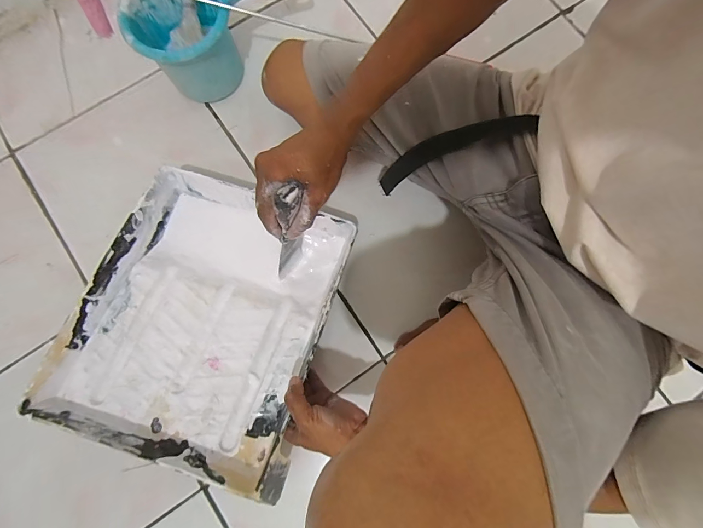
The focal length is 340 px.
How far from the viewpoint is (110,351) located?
1.447ft

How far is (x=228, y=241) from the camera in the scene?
0.518 metres

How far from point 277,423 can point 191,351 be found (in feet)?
0.478

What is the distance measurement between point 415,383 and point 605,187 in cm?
18.7

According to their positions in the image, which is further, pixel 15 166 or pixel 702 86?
pixel 15 166

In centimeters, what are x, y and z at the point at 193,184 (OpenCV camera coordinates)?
(-23.0, -11.5, 50.5)

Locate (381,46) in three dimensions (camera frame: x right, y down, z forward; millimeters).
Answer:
(28, -200, 319)

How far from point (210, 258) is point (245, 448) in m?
0.264

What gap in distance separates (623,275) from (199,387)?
1.460ft

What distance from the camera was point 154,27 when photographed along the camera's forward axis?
52.9 centimetres

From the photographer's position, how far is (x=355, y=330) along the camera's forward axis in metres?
0.508

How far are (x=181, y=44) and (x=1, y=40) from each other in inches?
14.80

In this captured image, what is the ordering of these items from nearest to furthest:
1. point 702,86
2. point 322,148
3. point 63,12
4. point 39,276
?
point 702,86 < point 322,148 < point 39,276 < point 63,12

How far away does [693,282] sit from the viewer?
0.198m

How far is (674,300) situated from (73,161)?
770 mm

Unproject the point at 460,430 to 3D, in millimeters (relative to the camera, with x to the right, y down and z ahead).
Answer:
(48, 73, 149)

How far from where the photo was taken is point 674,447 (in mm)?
207

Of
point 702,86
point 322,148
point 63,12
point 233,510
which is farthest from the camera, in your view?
point 63,12

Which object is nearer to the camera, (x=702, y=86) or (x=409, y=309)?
(x=702, y=86)

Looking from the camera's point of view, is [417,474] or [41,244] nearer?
[417,474]

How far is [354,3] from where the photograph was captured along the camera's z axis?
62.3cm

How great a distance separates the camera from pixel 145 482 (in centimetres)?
48.3

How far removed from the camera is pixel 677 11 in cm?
20.5
